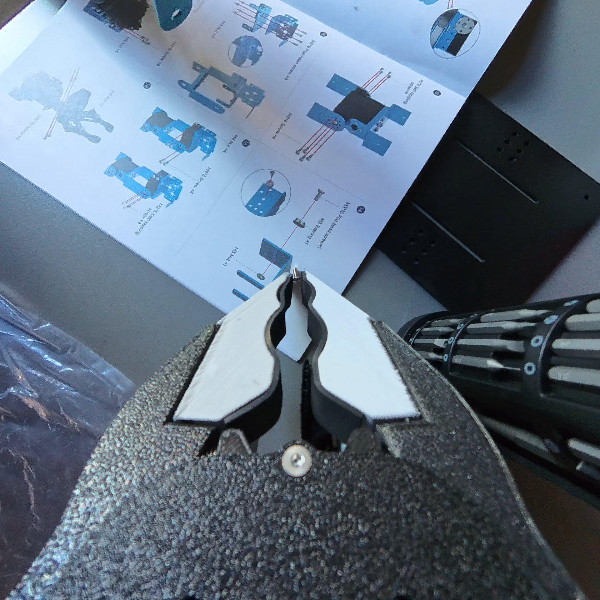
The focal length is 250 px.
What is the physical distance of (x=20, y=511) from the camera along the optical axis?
136 mm

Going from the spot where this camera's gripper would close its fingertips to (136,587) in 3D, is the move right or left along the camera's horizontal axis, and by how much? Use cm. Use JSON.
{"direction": "left", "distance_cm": 2.3}

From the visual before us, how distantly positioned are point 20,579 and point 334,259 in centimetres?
24.1

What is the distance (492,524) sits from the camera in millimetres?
43

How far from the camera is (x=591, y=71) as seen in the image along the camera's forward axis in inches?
6.91

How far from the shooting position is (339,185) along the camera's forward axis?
0.535ft

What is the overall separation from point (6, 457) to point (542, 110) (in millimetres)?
396

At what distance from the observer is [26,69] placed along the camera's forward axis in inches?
7.15

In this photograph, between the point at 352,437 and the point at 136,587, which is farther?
the point at 352,437

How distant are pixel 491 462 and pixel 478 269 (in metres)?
0.133

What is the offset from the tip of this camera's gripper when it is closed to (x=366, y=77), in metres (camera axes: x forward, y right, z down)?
(0.019, 0.046, -0.136)

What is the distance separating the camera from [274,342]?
0.101m

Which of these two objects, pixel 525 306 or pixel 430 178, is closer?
pixel 525 306

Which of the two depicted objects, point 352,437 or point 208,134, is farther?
point 208,134

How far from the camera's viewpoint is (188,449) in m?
0.057

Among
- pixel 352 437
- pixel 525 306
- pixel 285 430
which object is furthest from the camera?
pixel 285 430

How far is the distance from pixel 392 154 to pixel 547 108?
0.375 ft

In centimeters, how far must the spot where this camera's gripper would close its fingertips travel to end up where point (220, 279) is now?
4.9

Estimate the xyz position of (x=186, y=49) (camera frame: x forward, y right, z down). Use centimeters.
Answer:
(18.0, -8.1, -17.8)

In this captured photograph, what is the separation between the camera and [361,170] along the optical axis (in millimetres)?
164

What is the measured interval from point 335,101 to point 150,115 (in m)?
0.128

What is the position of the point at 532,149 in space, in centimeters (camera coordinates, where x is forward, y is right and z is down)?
(16.7, 15.4, -10.0)

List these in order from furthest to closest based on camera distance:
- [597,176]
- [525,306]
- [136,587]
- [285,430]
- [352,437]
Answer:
[597,176]
[285,430]
[525,306]
[352,437]
[136,587]

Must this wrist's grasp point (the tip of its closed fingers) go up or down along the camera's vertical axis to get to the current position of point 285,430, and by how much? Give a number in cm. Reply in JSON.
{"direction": "down", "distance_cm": 8.9}

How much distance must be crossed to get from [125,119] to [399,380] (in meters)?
0.234

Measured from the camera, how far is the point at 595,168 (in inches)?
6.47

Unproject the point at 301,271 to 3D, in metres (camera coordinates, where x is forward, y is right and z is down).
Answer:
(0.143, 0.001, -0.016)
